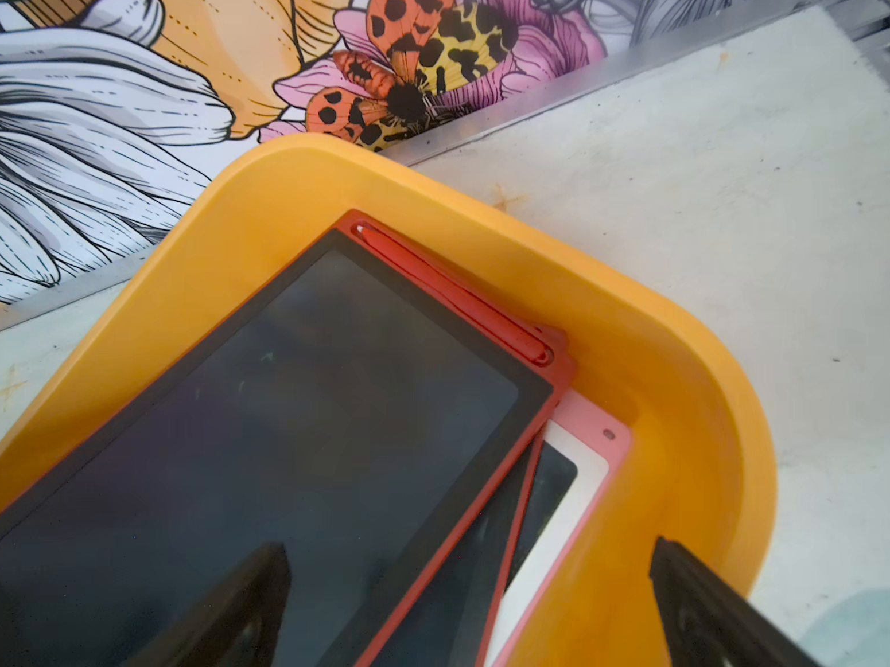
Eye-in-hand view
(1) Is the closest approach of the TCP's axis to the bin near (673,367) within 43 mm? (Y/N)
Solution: N.
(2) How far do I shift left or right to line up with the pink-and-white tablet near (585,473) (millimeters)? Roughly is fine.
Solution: That's 47 mm to the right.
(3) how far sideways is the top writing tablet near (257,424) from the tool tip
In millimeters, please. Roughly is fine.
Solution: Roughly 88 mm to the left.
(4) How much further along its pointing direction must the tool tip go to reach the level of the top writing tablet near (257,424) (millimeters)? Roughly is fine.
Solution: Looks like 63 mm.
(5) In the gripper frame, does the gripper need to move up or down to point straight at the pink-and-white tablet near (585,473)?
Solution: Move the gripper down.
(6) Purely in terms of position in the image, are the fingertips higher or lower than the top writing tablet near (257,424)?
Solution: In the image, the fingertips appear lower than the top writing tablet near (257,424).
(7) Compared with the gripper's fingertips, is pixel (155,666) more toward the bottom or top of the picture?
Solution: Pixel (155,666) is closer to the bottom edge than the gripper's fingertips.
